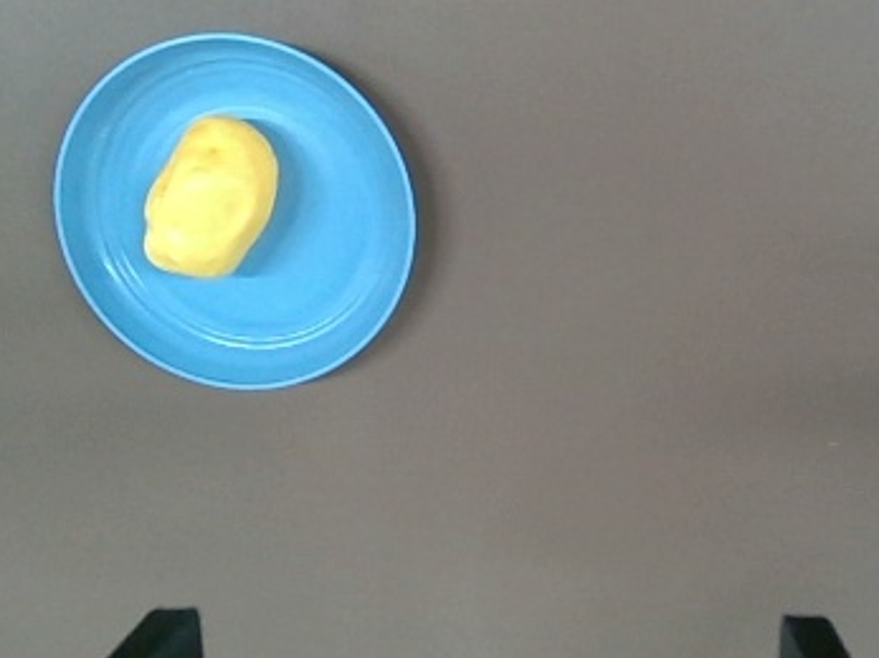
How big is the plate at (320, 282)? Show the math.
Real size ≈ 19.9 cm
Edge pixels: (56, 211), (414, 211)
Size in pixels = 414 - 56 = 358 px
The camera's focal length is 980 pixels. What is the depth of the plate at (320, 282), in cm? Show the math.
Distance from the camera = focal length · real size / size in pixels = 980 · 19.9 / 358 = 54.5 cm
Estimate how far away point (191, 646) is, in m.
0.147
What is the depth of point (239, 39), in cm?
50.7
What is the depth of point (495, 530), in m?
0.602
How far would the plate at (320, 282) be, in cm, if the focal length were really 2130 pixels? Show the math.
Distance from the camera = focal length · real size / size in pixels = 2130 · 19.9 / 358 = 118.4 cm
